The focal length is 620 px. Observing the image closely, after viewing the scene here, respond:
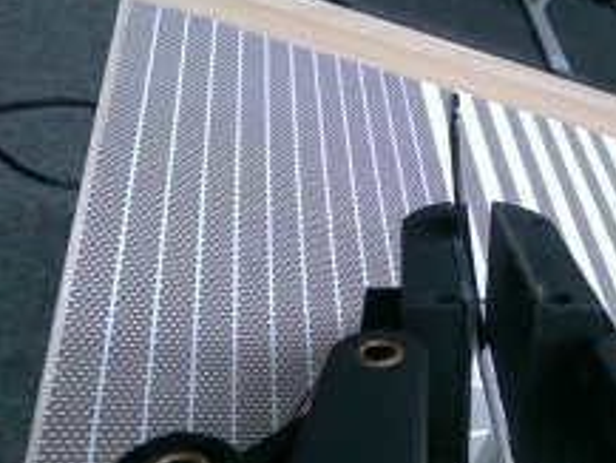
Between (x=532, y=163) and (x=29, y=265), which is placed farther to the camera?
(x=29, y=265)

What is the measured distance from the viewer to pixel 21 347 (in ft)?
2.862

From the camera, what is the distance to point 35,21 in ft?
4.023

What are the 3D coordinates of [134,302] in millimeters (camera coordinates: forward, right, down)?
(213, -55, 23)

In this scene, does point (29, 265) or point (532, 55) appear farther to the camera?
point (532, 55)

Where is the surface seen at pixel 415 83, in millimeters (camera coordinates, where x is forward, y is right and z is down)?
(343, 62, -84)

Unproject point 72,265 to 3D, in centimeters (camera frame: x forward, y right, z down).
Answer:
(21.5, -7.4, 1.1)

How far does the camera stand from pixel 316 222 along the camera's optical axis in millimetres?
258

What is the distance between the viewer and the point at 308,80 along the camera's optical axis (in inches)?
12.26

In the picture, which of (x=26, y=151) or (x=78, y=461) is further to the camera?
(x=26, y=151)

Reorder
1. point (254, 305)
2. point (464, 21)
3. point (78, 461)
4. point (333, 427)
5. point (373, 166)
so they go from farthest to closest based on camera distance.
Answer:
point (464, 21)
point (373, 166)
point (254, 305)
point (78, 461)
point (333, 427)

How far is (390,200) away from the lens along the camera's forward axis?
11.01 inches

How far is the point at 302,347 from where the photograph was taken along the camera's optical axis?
221 millimetres

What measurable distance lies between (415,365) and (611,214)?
0.313 metres

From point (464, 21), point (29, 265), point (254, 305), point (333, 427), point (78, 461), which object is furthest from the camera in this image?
point (464, 21)

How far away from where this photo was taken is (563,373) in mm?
73

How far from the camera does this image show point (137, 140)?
10.00 inches

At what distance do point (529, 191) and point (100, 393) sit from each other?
22.8cm

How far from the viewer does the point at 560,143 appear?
14.12 inches

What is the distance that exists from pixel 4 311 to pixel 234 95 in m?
0.724

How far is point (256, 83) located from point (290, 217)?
0.079 metres

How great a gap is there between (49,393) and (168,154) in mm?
102

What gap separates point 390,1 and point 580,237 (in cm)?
159.4
